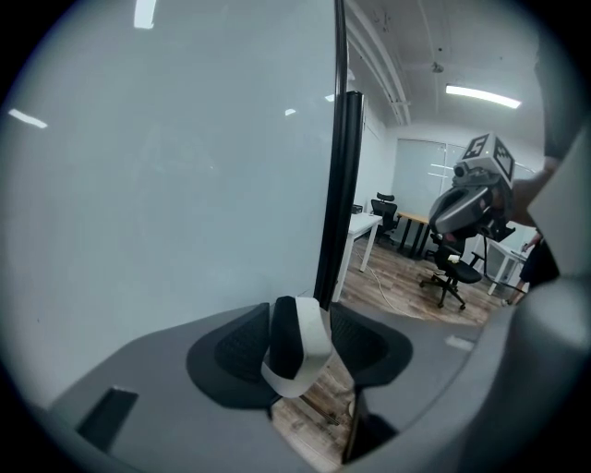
Input: Camera-to-spot at x=299, y=250 range, in inches?
Output: 4.9 inches
Input: Checking: how far is the spot at x=283, y=235 from my camera right now, in inches?
Output: 4.1 inches
Input: I'd like the distance from the camera to the spot at x=222, y=186. (in inches)
Output: 2.5 inches
